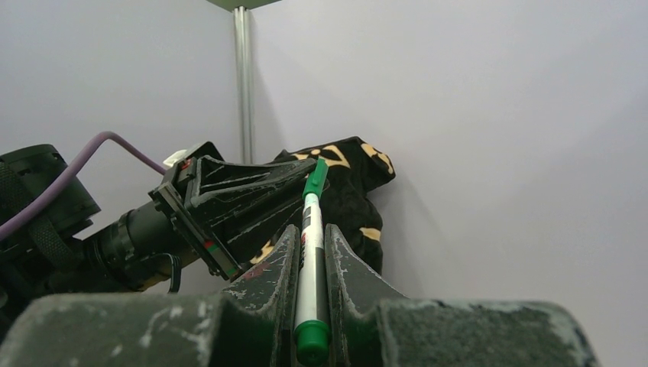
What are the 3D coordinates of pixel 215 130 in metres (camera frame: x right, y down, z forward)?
(-0.289, -0.147, 0.877)

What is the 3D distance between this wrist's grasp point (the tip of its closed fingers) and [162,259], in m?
0.143

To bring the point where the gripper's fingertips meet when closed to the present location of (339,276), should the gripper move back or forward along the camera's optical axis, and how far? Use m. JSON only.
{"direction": "back", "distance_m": 0.060}

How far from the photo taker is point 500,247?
66.0 cm

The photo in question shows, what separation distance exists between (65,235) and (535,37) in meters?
0.754

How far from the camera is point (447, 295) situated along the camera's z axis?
2.363ft

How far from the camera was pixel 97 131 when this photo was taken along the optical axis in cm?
62.7

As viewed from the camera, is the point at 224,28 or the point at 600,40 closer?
the point at 600,40

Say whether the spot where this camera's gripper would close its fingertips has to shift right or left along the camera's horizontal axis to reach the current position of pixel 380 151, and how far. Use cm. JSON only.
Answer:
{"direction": "right", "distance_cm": 12.8}

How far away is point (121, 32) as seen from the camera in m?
0.675

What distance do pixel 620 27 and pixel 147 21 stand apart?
2.980 ft

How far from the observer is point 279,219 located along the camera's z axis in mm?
225

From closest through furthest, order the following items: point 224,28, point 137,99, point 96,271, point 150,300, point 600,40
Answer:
point 150,300
point 96,271
point 600,40
point 137,99
point 224,28

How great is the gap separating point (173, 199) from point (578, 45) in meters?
0.704

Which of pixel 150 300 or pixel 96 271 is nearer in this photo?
pixel 150 300

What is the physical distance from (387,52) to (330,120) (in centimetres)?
20.8

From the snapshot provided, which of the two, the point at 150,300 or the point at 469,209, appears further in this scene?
the point at 469,209

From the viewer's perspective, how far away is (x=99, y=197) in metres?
0.628

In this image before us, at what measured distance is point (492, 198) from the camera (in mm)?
662

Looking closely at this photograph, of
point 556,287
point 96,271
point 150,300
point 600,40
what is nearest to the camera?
point 150,300

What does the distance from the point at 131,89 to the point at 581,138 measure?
0.879 meters

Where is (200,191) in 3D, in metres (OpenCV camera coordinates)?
(-0.083, 0.004, 0.220)

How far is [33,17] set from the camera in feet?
1.813

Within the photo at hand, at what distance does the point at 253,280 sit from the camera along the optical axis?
84 millimetres

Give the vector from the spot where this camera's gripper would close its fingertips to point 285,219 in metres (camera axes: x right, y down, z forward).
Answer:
(-0.023, 0.003, 0.078)

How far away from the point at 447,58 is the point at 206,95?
1.930 feet

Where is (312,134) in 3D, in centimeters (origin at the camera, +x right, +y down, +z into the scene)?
(-3.0, -13.5, 87.2)
